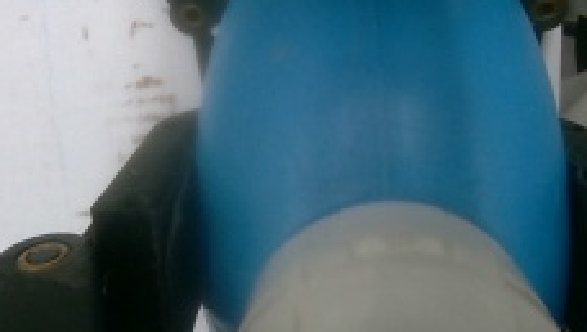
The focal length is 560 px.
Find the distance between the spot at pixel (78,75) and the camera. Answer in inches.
About 13.4 inches.
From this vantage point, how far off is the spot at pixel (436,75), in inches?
I'd say 2.7 inches.
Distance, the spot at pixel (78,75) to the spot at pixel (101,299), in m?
About 0.302 metres apart.
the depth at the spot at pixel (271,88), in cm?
Somewhere near 7.1 centimetres.
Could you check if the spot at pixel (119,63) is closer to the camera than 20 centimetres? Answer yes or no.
no
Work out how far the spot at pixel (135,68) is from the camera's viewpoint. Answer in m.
Its depth is about 0.335 metres.
